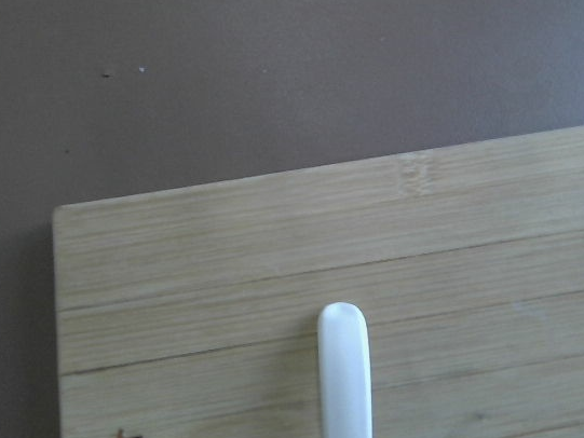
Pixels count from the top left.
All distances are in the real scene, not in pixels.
The distance of pixel (334, 89) from pixel (386, 2) is about 2 inches.
The Euclidean distance from pixel (570, 340) to pixel (203, 295) measures 5 inches.
Pixel (203, 295) appears at a camera distance of 7 inches.
The camera depth at pixel (570, 340) is 7 inches.
The camera sees pixel (40, 110) at a depth of 9 inches.
